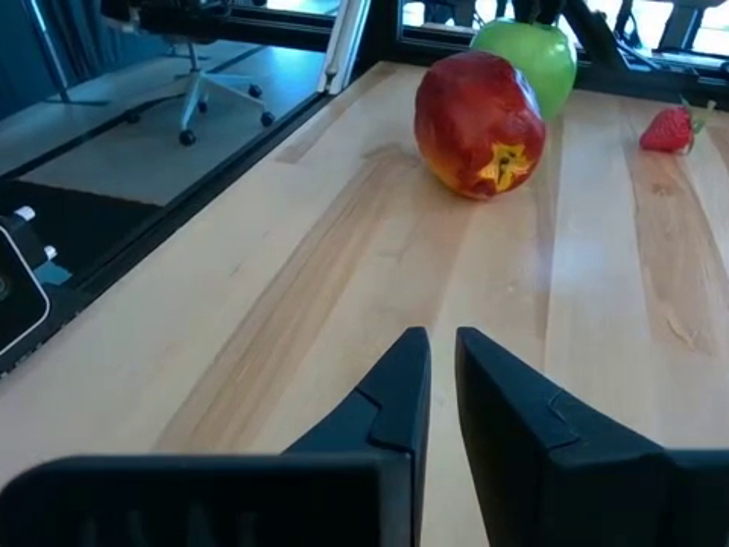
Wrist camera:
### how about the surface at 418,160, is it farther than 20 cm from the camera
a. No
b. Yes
b

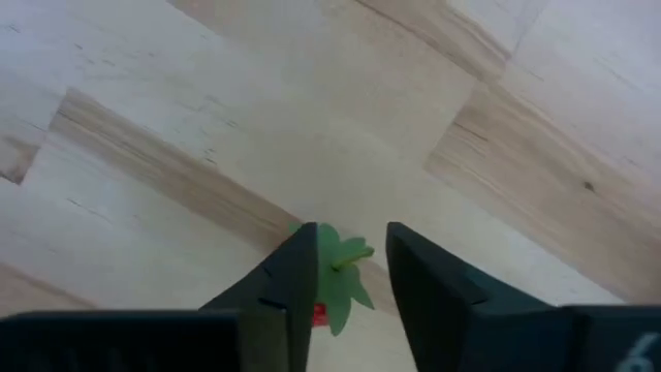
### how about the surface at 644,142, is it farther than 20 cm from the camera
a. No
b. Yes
a

